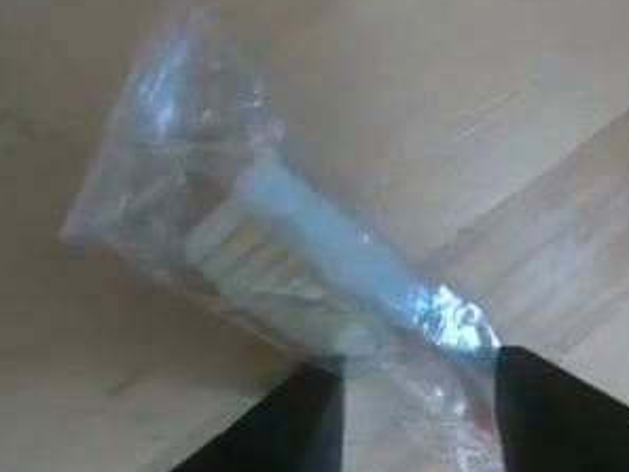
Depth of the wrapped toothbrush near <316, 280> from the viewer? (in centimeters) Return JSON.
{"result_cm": 9.6}
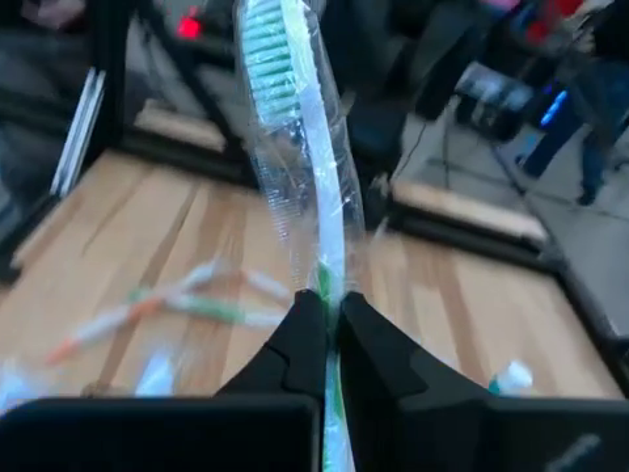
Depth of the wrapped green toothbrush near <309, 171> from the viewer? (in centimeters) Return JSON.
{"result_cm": 11.4}
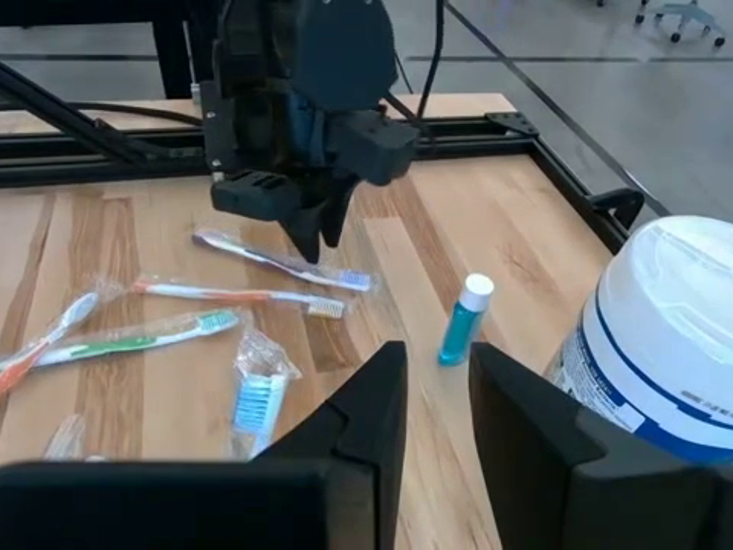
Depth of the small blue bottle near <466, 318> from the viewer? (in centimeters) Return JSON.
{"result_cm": 38.5}
